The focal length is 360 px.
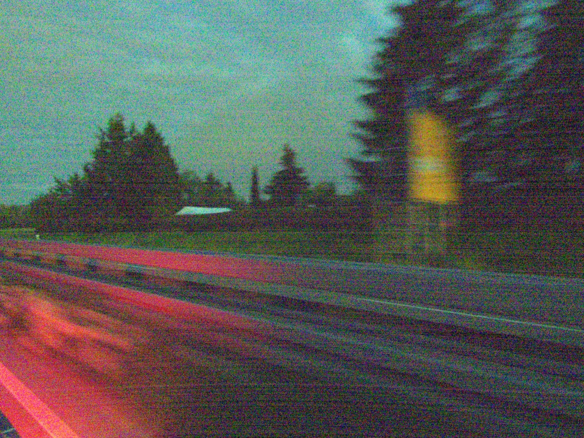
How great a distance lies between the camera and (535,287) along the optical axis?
10.9m

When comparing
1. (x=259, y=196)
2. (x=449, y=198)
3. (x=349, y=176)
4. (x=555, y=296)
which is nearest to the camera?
(x=555, y=296)

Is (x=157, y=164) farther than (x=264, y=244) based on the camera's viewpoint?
Yes

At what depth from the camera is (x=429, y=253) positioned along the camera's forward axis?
51.5 ft

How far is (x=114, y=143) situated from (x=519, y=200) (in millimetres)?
44915

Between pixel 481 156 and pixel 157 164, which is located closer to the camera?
pixel 481 156

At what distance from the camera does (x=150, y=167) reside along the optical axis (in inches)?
1461

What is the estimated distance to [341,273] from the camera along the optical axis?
43.7 ft

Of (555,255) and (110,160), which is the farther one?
(110,160)

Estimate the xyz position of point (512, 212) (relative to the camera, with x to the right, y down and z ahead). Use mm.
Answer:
(11160, -314, 19317)

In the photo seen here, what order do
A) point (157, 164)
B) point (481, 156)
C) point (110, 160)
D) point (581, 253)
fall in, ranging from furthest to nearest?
point (110, 160) > point (157, 164) > point (481, 156) > point (581, 253)

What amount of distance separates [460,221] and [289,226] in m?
11.6

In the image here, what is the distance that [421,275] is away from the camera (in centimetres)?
1313

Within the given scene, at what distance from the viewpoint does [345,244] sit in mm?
18103

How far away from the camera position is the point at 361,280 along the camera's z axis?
11716mm

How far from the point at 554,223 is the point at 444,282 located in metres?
9.98

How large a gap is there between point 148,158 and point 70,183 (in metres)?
22.3

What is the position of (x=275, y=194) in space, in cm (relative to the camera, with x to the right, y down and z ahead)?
(-210, -290, 4422)

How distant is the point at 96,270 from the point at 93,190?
35726 mm

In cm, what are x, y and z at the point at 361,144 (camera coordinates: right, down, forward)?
(464, -489, 2502)

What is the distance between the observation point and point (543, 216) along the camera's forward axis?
18581 millimetres

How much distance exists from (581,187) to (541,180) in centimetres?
169

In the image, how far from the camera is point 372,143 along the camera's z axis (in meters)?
24.2
